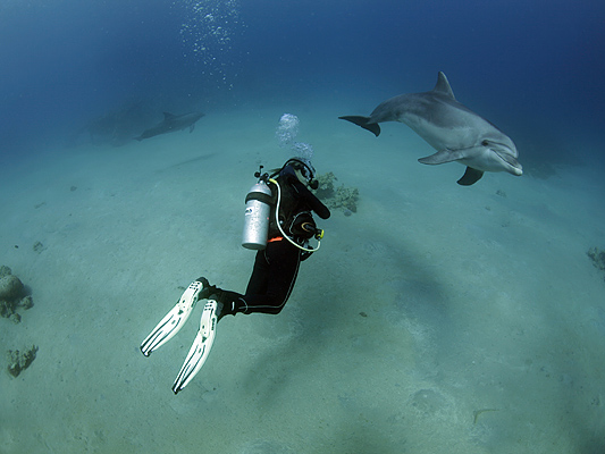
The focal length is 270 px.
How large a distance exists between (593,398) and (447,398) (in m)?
2.61

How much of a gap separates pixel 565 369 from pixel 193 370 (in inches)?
226

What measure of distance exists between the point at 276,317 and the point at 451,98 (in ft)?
17.6

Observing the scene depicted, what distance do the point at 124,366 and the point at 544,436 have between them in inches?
243

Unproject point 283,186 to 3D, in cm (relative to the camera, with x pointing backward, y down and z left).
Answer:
(-340, -50, 24)

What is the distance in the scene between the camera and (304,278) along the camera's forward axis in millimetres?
5299

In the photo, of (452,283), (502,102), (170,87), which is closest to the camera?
(452,283)

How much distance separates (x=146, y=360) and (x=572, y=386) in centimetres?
674

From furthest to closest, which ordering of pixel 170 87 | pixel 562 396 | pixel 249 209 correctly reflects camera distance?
pixel 170 87, pixel 562 396, pixel 249 209

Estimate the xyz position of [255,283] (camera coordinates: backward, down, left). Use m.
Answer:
(-3.53, 0.73, 0.60)

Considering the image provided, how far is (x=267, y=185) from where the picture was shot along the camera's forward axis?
3320 mm

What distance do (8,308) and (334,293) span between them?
7.06 meters

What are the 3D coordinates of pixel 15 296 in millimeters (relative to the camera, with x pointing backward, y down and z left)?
(-6071, 1550, 6347)

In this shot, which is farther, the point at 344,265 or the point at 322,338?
the point at 344,265

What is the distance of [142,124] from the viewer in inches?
932

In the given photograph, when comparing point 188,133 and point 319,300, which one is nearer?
point 319,300

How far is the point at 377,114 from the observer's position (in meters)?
6.63

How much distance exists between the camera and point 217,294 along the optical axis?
311 centimetres

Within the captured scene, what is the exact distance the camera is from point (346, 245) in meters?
6.24

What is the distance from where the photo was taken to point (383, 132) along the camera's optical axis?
20937 mm

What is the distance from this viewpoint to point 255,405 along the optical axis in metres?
3.65

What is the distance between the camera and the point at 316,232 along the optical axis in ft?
10.6

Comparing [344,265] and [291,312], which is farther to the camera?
[344,265]
